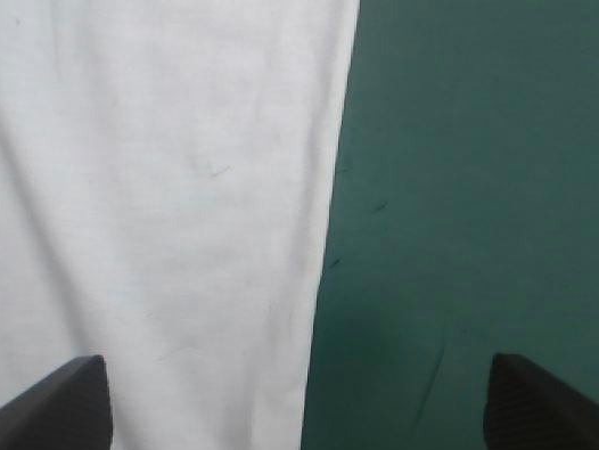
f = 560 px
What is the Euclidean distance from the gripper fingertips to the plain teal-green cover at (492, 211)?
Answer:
16.7 cm
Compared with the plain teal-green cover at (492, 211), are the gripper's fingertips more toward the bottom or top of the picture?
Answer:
bottom
